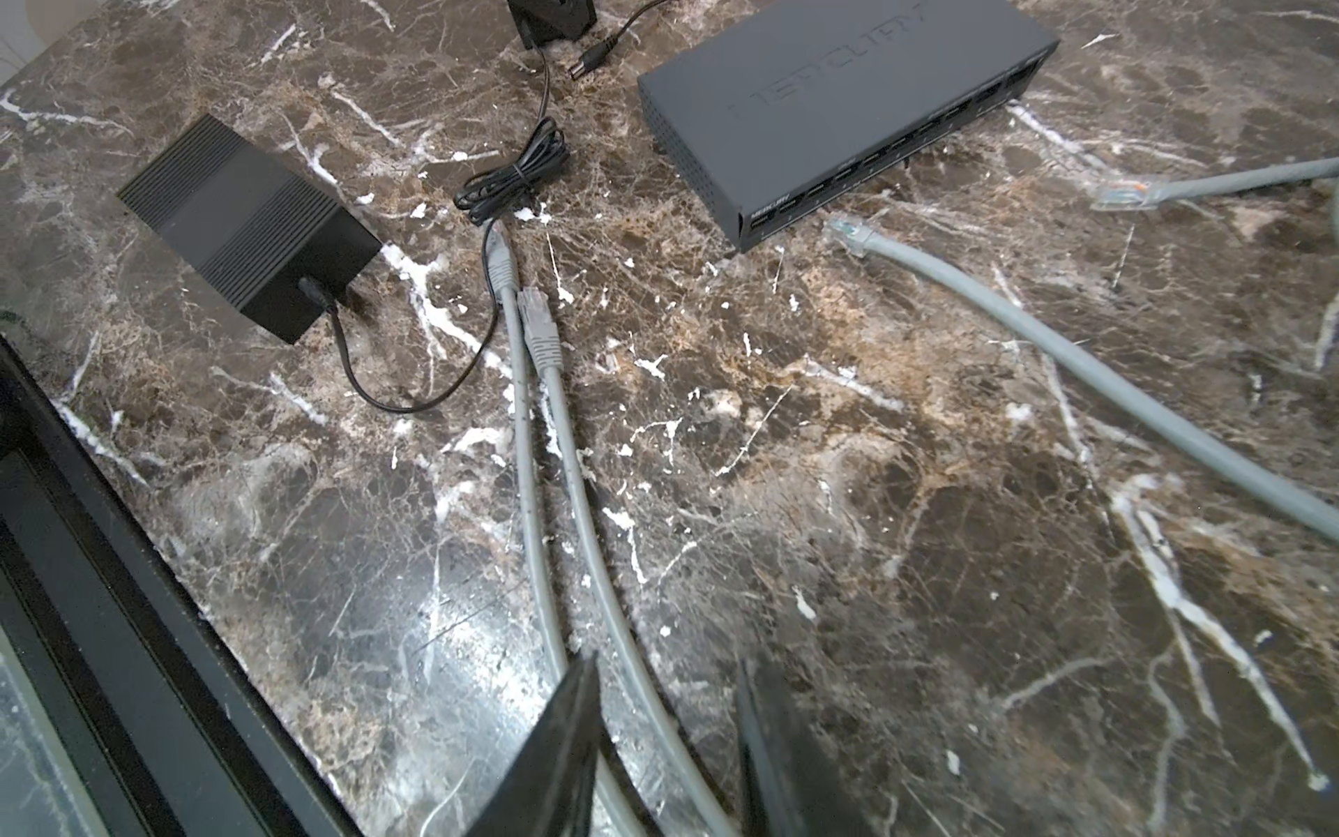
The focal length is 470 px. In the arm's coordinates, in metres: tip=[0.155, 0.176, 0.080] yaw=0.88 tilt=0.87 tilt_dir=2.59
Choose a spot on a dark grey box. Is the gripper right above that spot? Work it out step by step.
Dark grey box: pixel (825, 88)
Spot straight below the gripper: (699, 658)
Gap right in the image ≈ 0.067 m
Gap up in the image ≈ 0.216 m
Image right, in the arm's axes = (cos(yaw), sin(yaw)) = (cos(0.88), sin(0.88)) = (0.637, 0.771)
Image up, in the arm's axes = (-sin(yaw), cos(yaw)) = (-0.771, 0.637)
Move = gap right × image right + gap up × image up = 0.067 × (0.637, 0.771) + 0.216 × (-0.771, 0.637) = (-0.124, 0.189) m
New position = tip + move = (0.155, 0.176) + (-0.124, 0.189) = (0.031, 0.365) m
Length of the move = √((-0.124)² + 0.189²) = 0.226 m
Lined up (within 0.02 m)? 0.226 ≥ 0.02, so no
